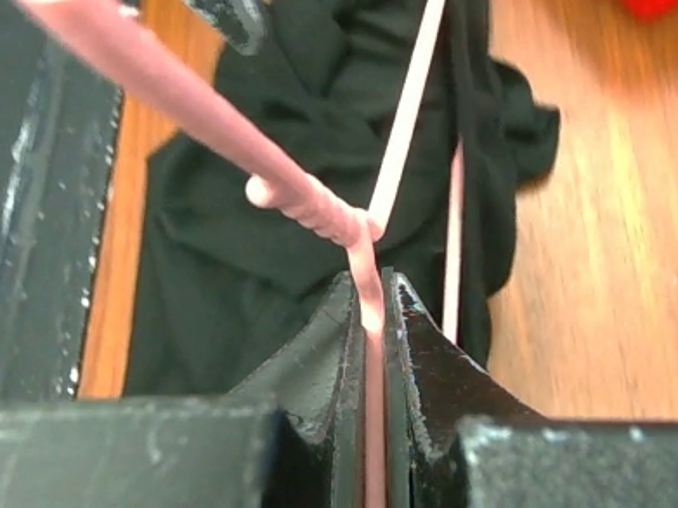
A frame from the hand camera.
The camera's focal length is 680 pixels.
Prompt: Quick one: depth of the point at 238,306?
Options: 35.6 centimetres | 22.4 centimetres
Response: 35.6 centimetres

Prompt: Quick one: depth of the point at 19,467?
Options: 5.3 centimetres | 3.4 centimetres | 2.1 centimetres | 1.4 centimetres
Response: 3.4 centimetres

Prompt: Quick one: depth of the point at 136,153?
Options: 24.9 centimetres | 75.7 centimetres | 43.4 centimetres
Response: 43.4 centimetres

